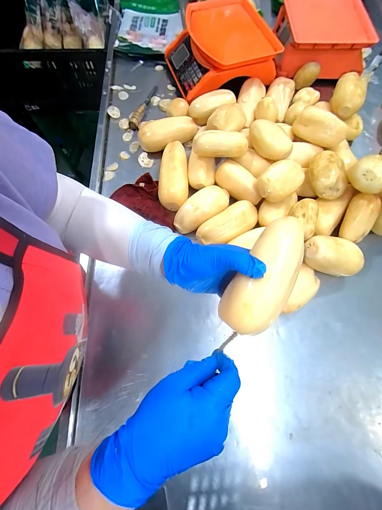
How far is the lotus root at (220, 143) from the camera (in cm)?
53.9
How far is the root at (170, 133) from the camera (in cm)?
61.1
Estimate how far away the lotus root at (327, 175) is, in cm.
51.6
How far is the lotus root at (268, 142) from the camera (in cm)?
54.8
